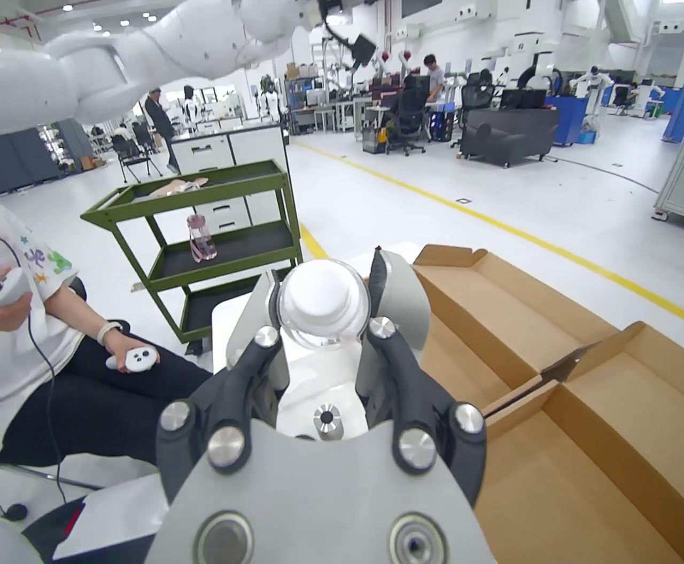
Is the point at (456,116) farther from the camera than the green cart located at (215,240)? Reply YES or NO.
YES.
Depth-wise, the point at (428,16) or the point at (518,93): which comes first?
That would be the point at (518,93).
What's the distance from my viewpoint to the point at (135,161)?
Roughly 4.03 m from the viewpoint.
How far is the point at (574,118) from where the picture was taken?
It's roughly 3.16 m from the lens.
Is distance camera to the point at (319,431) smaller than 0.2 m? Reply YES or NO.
NO.
